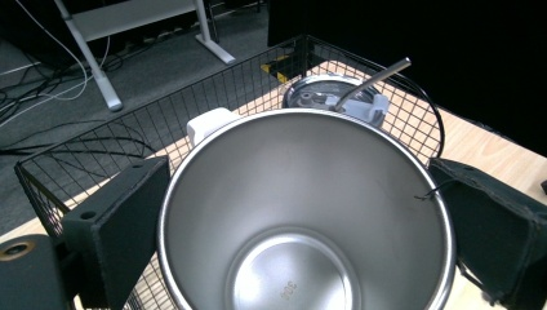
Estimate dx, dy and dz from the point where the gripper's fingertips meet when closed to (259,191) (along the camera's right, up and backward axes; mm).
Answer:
(-16, -9, -2)

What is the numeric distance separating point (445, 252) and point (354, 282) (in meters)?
0.039

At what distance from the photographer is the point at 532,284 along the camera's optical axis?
0.060 m

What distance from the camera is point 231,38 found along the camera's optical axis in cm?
215.0

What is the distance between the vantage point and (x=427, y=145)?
437 millimetres

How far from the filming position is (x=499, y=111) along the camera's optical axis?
69.2 centimetres

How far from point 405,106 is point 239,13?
2.344 m

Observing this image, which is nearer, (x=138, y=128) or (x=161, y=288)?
(x=161, y=288)

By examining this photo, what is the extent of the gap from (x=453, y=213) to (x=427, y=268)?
1.7cm

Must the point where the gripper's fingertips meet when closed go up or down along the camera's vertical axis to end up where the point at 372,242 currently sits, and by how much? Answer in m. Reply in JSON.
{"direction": "down", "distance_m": 0.025}

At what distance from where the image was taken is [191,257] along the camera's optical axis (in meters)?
0.091

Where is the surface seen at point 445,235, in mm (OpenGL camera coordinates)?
(48, -23, -77)

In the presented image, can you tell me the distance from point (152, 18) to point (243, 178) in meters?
2.069

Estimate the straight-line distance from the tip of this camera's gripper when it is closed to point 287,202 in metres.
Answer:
0.016

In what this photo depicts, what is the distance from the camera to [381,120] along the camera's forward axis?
0.723 feet

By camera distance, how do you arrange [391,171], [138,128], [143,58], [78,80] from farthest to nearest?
[143,58] → [78,80] → [138,128] → [391,171]

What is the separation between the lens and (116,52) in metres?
2.021

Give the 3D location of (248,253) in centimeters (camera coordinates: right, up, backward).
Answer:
(-1.0, -4.1, -11.5)

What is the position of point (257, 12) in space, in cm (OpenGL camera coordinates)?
(-13.1, 126.4, -247.8)

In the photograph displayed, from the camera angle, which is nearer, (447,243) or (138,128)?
(447,243)

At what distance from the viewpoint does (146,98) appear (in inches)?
64.70

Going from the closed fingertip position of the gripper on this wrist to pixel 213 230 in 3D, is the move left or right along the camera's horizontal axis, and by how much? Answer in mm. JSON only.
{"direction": "left", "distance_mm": 32}

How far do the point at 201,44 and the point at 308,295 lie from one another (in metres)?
2.232

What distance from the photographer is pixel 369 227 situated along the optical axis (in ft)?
0.336

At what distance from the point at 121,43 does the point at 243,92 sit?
1136 mm

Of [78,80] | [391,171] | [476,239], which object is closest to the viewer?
[476,239]
